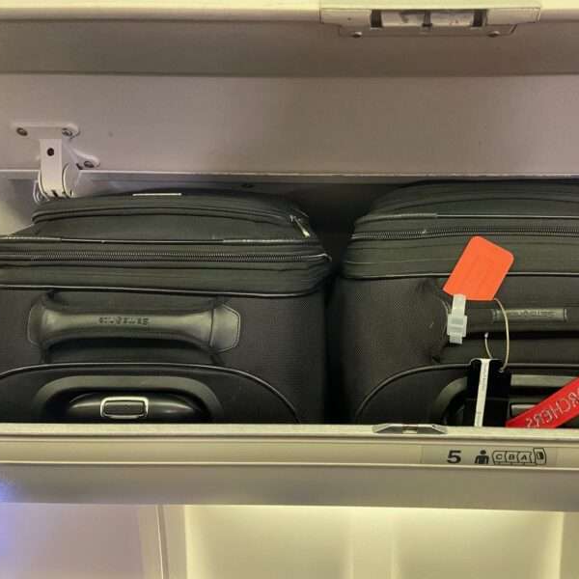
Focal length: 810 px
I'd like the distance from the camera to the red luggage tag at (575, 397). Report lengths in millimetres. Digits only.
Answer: 819
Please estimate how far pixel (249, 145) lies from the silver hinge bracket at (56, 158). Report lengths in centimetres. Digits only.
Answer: 22
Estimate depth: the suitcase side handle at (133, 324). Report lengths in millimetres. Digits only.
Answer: 820
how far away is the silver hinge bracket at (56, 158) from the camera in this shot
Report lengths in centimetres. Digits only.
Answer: 94
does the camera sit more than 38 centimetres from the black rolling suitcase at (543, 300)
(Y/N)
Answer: Y.
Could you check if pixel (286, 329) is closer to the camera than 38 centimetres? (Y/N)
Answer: N.
